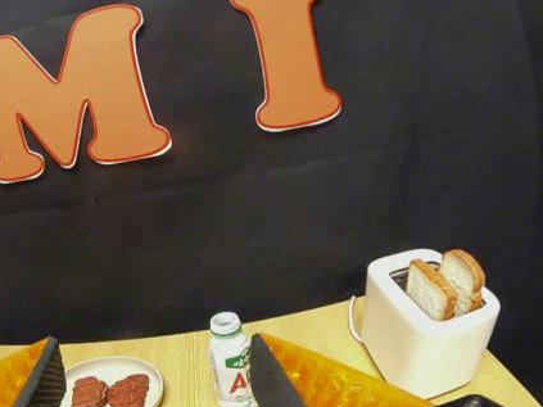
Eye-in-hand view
Question: What's the range from the camera to the point at 134,1, in cm?
Answer: 60.9

Question: What's the range from the camera to the point at 193,31, in cm?
Answer: 64.7

Question: What's the range from the camera to the point at 408,102, in cm?
Answer: 76.0

Question: What's the range from the camera to the point at 86,266, in cm?
Answer: 76.5

